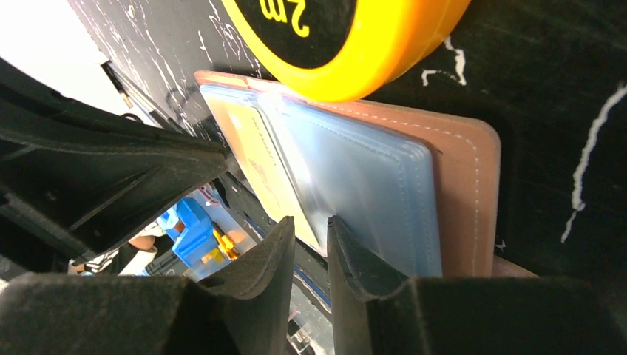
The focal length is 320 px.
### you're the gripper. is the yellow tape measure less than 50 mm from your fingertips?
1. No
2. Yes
1

